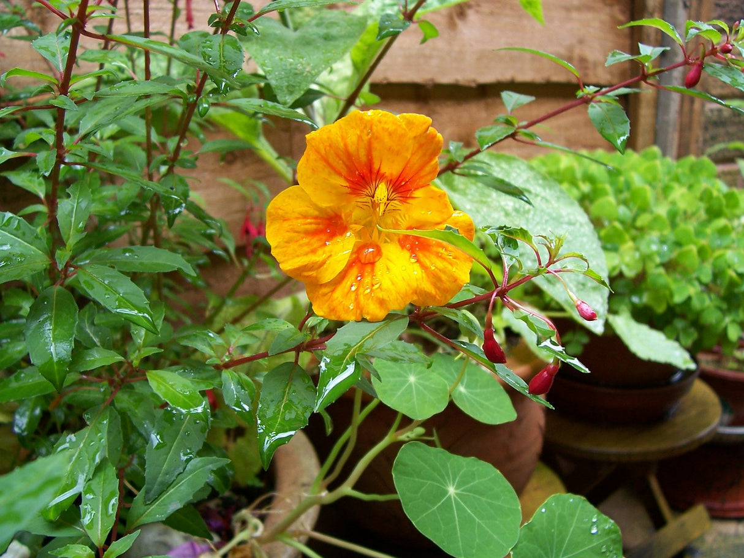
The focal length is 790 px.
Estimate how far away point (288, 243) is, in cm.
22.8
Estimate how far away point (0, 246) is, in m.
0.228
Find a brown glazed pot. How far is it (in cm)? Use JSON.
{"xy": [451, 437], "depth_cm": 36.9}
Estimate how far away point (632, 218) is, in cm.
52.1
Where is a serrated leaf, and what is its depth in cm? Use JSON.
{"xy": [303, 49], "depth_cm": 28.5}
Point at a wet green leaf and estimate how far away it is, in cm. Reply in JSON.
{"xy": [282, 408], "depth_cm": 22.3}
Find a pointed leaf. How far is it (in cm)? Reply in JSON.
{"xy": [141, 260], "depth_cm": 25.0}
